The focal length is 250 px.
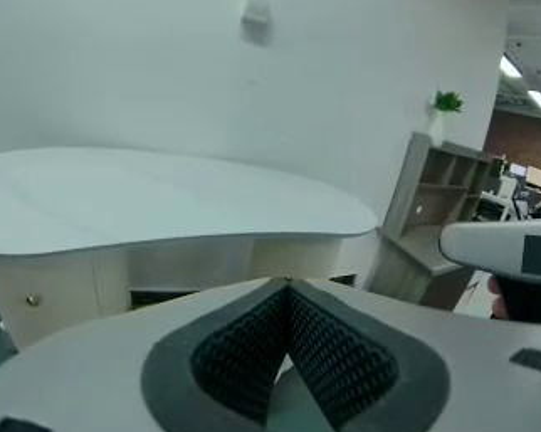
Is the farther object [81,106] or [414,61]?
[414,61]

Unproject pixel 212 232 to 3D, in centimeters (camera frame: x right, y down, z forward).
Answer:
(-12.1, 3.7, 53.4)

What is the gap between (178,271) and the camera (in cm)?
120.4

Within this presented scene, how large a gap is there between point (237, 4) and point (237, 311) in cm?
109.4

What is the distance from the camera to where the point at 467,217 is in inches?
76.96

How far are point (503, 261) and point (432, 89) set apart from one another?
1727 mm

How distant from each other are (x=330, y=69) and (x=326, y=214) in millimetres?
738

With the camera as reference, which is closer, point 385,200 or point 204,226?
point 204,226

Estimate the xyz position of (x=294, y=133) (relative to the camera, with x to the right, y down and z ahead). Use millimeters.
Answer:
(111, -373, 1107)

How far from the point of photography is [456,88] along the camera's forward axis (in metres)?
1.395

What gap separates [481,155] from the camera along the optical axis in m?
1.638

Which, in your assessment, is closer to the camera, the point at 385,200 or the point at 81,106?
the point at 81,106

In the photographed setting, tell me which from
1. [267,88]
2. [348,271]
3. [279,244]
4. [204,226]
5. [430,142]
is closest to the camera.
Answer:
[204,226]

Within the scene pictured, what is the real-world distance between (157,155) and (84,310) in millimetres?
584

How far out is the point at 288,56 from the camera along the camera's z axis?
936 millimetres

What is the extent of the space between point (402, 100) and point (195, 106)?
1.147 meters

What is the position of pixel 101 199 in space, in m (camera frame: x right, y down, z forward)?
(-0.394, -0.024, 0.540)

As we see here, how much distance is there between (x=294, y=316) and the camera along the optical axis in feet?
0.359

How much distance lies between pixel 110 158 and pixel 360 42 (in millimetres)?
1221

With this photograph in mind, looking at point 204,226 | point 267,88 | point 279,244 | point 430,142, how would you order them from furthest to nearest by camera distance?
point 430,142, point 267,88, point 279,244, point 204,226

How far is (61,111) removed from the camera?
741mm

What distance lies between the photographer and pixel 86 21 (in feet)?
2.047

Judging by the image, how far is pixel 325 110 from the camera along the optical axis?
3.640ft
